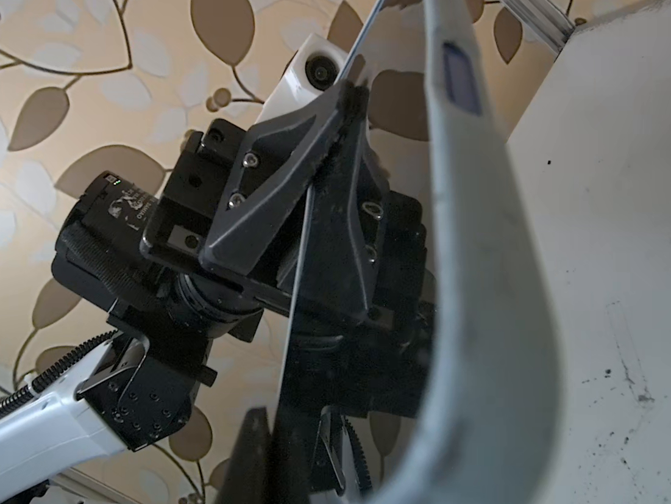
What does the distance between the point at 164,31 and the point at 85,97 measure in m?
0.146

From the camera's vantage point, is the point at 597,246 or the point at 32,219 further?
the point at 32,219

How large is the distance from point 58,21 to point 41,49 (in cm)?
4.4

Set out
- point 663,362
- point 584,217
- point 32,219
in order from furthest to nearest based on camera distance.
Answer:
point 32,219, point 584,217, point 663,362

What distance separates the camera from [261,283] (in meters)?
0.186

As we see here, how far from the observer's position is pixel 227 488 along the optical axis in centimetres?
7.5

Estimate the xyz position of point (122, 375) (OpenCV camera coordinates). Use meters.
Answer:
(-0.137, 0.073, 0.259)

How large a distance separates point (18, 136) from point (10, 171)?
0.049 meters

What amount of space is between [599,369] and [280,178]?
1.131 feet

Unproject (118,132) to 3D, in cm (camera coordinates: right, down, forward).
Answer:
(-32.0, -16.5, 55.7)

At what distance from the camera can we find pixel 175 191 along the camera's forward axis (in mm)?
192

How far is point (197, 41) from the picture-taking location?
1.849 feet

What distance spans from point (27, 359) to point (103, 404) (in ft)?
1.465

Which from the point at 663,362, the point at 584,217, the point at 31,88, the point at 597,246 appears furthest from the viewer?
the point at 31,88

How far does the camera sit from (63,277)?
24.2 centimetres

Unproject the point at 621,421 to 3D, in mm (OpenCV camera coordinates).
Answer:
(211, 115, 349)

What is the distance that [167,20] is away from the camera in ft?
1.790

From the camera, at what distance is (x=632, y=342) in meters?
0.368

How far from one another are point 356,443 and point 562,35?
0.804 m

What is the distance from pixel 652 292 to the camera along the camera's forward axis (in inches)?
14.68

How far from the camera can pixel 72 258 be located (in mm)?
243

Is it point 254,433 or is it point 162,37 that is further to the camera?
point 162,37
